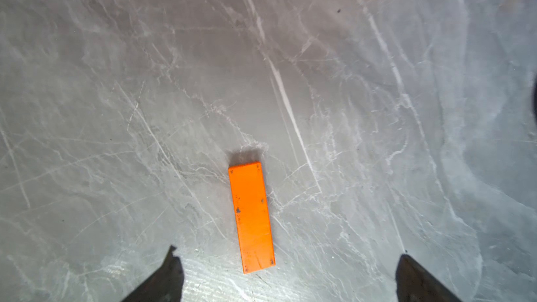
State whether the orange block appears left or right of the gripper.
Left
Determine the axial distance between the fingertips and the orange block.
0.084 metres
